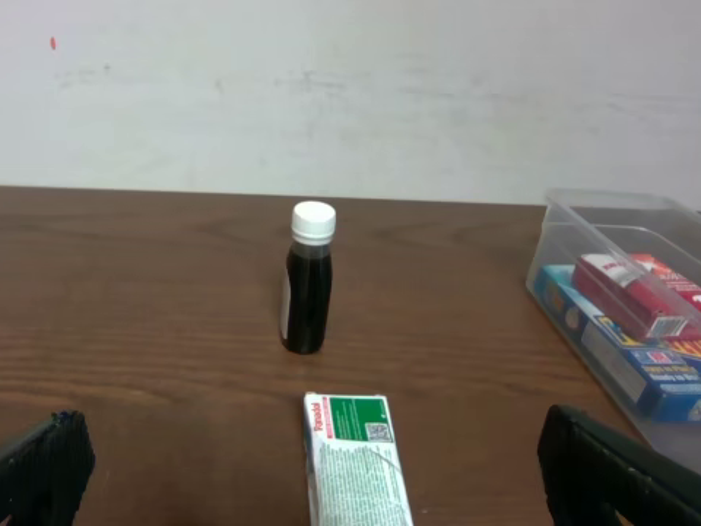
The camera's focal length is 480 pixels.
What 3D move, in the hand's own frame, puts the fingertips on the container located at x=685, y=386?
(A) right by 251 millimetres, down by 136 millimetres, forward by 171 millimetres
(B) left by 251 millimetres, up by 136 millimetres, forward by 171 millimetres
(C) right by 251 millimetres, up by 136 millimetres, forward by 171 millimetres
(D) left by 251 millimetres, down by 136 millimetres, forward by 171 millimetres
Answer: (A)
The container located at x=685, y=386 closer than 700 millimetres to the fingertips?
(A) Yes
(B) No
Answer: (A)
